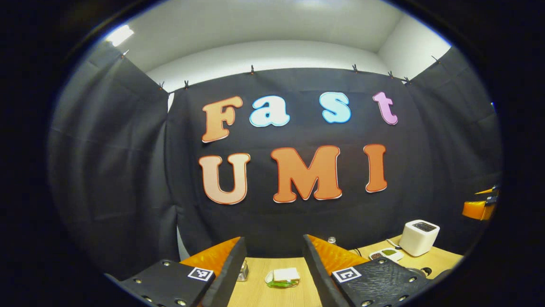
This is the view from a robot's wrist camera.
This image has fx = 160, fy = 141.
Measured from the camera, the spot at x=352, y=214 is 658 mm away.
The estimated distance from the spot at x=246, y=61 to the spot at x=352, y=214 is 1402 mm.
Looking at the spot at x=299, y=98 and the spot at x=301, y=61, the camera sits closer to the spot at x=299, y=98.
